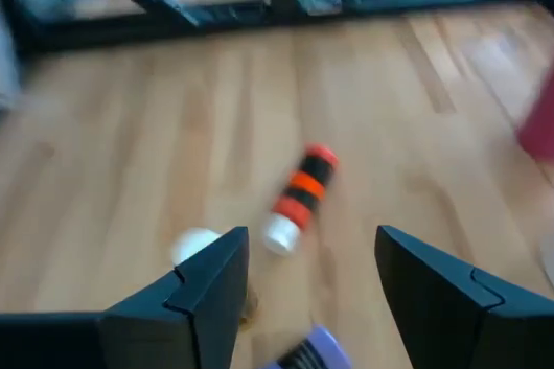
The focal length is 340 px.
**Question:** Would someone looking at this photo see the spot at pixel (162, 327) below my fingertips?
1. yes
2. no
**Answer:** 1.

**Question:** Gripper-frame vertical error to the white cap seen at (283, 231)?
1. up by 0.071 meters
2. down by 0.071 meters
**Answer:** 2.

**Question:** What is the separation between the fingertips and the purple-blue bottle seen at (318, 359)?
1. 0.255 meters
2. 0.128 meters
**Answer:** 2.

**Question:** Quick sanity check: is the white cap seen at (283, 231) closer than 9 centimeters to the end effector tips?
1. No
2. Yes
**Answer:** 1.

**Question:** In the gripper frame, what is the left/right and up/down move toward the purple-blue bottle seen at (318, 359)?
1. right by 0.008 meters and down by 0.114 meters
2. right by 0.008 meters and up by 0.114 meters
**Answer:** 1.

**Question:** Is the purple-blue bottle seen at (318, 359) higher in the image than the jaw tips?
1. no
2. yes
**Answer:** 1.

